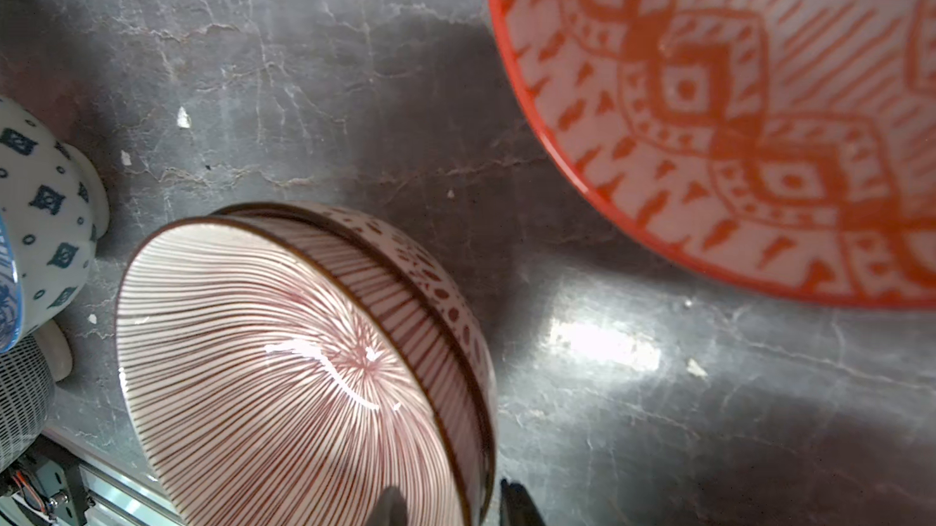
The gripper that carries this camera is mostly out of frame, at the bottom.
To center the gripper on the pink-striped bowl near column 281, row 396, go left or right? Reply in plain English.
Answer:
It's left for the pink-striped bowl near column 281, row 396.
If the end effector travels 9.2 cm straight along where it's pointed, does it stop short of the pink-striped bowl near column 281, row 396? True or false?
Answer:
False
